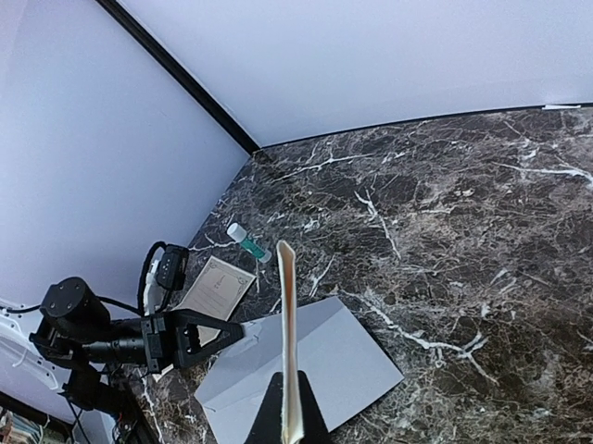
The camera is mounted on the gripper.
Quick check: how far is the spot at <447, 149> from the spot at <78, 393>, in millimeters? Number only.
771
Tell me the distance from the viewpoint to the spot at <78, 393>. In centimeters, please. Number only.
44.6
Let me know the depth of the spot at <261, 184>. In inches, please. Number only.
29.6
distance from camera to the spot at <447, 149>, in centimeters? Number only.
43.6
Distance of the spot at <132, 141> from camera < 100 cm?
yes
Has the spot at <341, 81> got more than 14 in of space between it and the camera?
yes
